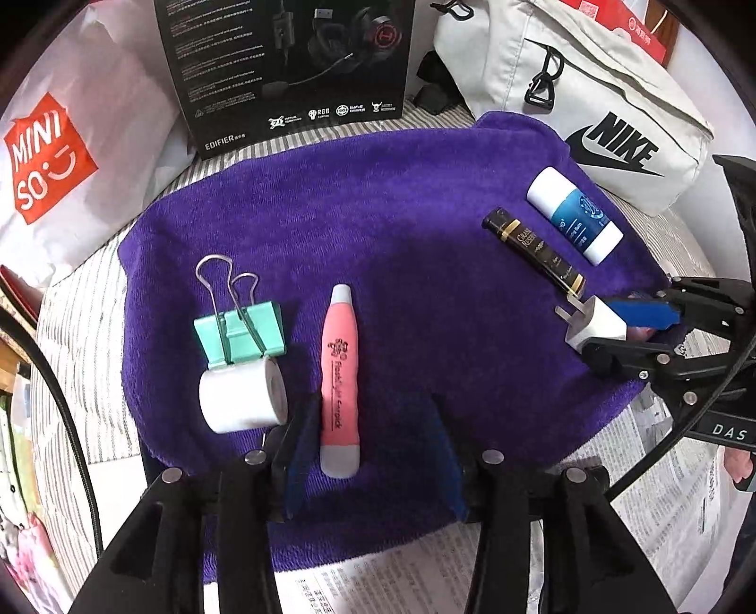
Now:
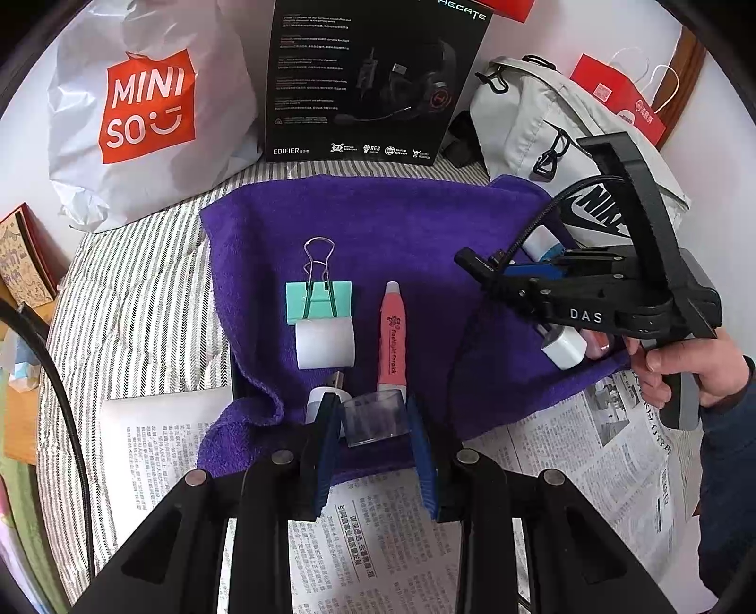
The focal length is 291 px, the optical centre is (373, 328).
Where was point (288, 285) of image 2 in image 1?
[197, 322]
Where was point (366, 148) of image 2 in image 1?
[312, 113]
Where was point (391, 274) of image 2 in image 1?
[344, 272]
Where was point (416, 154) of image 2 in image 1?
[377, 107]
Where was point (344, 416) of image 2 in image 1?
hidden
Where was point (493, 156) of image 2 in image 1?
[473, 94]
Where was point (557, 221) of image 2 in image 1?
[568, 161]
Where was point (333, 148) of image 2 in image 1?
[273, 123]
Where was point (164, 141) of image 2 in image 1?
[68, 184]
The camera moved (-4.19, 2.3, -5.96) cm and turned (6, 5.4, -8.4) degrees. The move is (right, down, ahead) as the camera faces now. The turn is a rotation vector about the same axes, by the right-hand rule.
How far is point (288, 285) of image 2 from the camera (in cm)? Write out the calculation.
Match in image 1: (197, 322)
Lens distortion: too large to triangulate
Depth by eye ≈ 17.1 cm
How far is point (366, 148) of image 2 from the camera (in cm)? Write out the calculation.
Match in image 1: (312, 113)
Lens distortion: too large to triangulate
Depth by eye ≈ 28.9 cm
